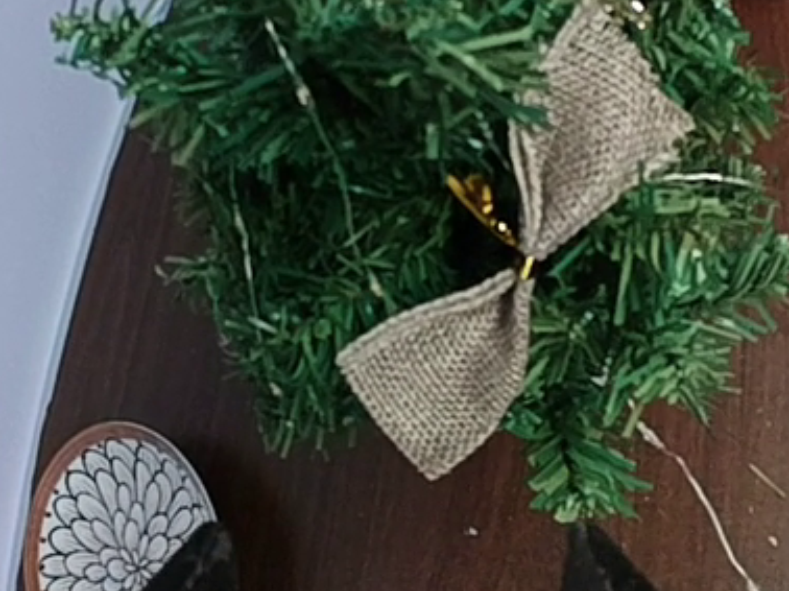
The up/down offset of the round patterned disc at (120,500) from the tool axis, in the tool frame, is 29.8 centimetres down.
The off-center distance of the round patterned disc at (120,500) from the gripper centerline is 20.1 centimetres to the left.
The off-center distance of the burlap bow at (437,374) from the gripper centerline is 0.9 centimetres to the right.
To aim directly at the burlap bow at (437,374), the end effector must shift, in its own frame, down.
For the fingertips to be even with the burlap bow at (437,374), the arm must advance 7.0 centimetres.
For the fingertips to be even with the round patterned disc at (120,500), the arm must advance 25.5 centimetres.
